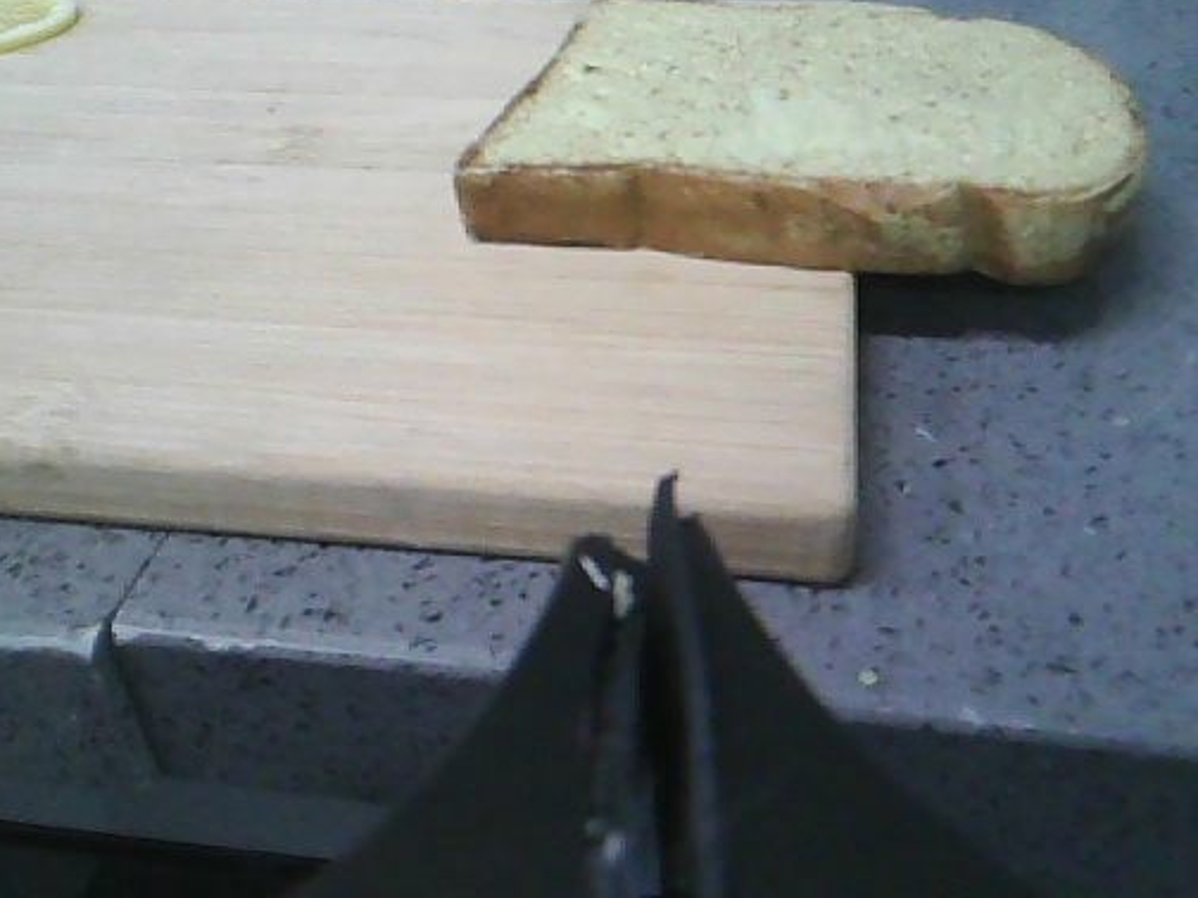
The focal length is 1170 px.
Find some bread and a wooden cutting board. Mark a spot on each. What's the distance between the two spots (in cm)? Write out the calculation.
Bread: at (773, 131), depth: about 25.8 cm
Wooden cutting board: at (181, 291), depth: about 24.6 cm
Difference in the image plane: about 13.0 cm
Depth difference = 25.8 - 24.6 = 1.2 cm
Straight-line distance = sqrt(difference in the image plane^2 + depth difference^2) = sqrt(13.0^2 + 1.2^2) = 13.1 cm
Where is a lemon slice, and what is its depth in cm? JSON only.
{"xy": [5, 20], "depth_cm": 38.2}
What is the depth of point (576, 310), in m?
0.234
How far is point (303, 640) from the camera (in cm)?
18.4
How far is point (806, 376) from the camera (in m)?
0.212
